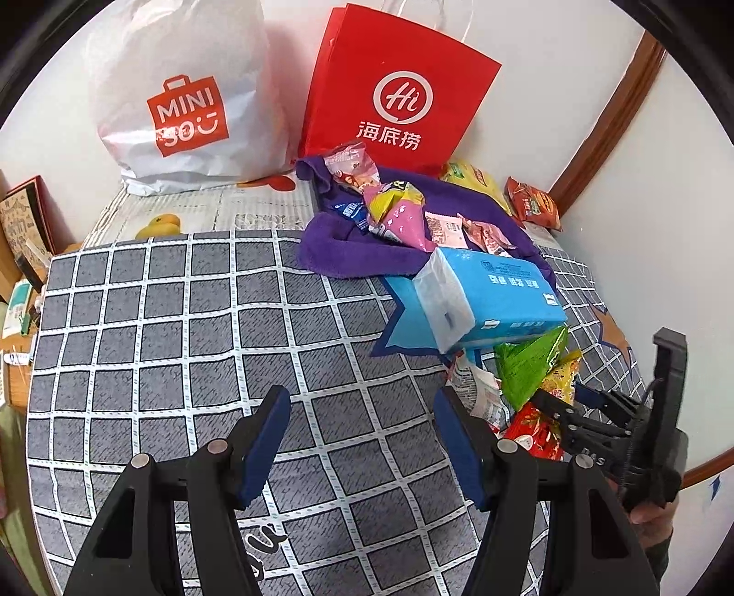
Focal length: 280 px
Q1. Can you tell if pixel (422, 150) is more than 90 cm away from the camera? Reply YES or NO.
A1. NO.

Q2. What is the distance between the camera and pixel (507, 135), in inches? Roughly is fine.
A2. Approx. 18 in.

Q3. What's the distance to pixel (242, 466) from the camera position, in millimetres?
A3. Approx. 65 mm.

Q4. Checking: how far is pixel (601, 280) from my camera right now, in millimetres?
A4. Approx. 535 mm.

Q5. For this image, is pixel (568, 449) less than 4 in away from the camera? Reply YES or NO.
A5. NO.

